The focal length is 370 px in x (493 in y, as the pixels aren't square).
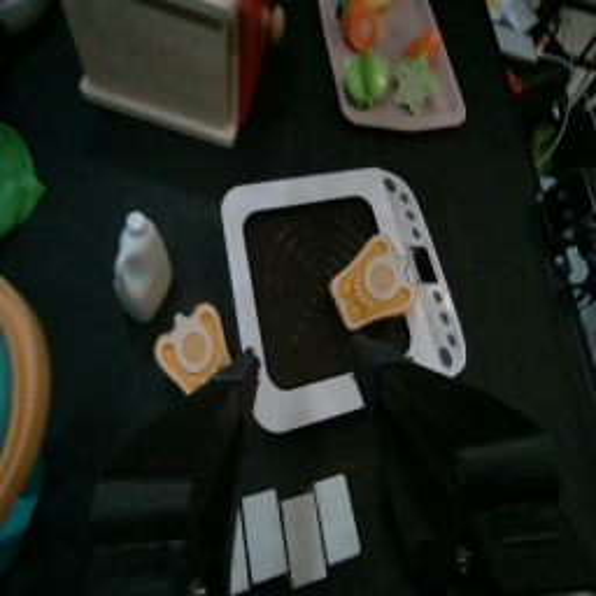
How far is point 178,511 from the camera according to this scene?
6.9cm

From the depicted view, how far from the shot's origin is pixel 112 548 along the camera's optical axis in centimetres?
6.9

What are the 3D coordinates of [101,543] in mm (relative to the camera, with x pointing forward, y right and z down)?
(69, -38, 35)

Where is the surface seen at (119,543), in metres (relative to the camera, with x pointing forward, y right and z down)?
(0.069, -0.034, 0.035)

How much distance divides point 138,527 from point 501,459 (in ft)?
0.23

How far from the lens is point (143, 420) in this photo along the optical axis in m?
0.25

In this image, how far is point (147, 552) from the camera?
6.8cm

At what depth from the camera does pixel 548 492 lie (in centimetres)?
7.1

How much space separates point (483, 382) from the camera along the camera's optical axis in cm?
29.3

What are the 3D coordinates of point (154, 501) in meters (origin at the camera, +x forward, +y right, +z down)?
(0.069, -0.028, 0.029)

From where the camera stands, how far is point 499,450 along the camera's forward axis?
7.2cm

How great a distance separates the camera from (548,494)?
0.233 ft

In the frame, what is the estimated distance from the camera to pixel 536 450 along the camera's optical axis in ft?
0.24
